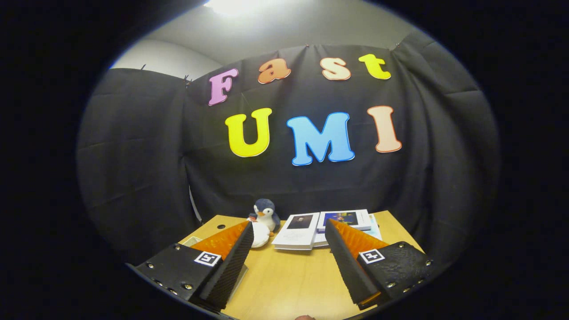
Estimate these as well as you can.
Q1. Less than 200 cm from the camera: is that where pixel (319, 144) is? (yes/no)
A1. Yes

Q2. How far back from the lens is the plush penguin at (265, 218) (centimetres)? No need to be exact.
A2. Depth: 67 cm.

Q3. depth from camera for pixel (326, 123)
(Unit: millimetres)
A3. Approximately 765 mm.

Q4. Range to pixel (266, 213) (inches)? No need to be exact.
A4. 26 in or so.

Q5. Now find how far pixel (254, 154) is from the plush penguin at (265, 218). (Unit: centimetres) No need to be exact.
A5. Somewhere around 44 cm.

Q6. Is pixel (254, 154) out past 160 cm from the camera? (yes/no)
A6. No

